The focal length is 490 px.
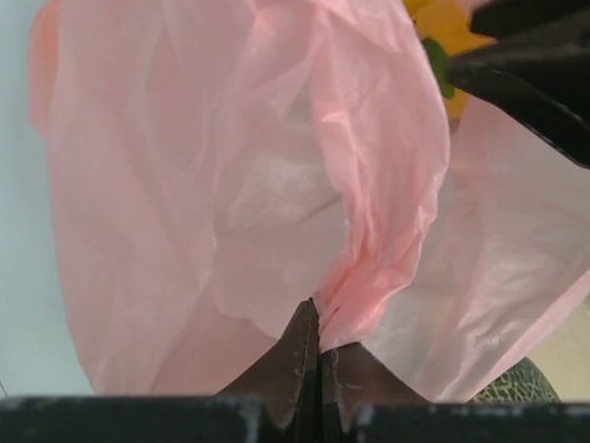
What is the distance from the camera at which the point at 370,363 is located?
0.306 feet

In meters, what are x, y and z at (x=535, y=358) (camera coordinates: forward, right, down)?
(0.336, 0.174, 0.099)

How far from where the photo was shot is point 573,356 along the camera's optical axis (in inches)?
13.36

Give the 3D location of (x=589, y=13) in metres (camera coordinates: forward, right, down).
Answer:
(0.173, 0.107, -0.076)

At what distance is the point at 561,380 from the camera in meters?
0.334

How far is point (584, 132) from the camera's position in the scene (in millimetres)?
197

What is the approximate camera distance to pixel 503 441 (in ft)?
0.097

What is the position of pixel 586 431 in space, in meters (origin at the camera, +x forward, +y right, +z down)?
(0.030, 0.019, 0.014)

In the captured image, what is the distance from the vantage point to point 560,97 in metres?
0.195

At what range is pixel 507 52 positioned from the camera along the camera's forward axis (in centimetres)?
19.7

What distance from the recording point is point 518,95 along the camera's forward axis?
207 millimetres

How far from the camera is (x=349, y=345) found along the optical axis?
0.104 m

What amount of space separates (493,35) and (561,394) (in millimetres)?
257

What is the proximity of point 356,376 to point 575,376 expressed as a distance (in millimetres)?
329

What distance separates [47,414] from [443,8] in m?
0.335

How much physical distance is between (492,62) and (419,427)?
204 millimetres

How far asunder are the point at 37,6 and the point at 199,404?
384 mm
